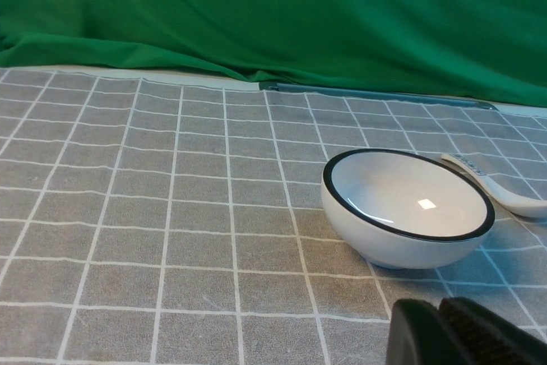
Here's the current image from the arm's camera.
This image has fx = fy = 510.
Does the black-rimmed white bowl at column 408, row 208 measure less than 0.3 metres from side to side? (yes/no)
yes
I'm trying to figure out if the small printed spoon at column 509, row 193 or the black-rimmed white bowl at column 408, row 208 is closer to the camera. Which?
the black-rimmed white bowl
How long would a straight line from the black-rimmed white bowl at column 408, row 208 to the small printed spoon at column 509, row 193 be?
5.4 inches
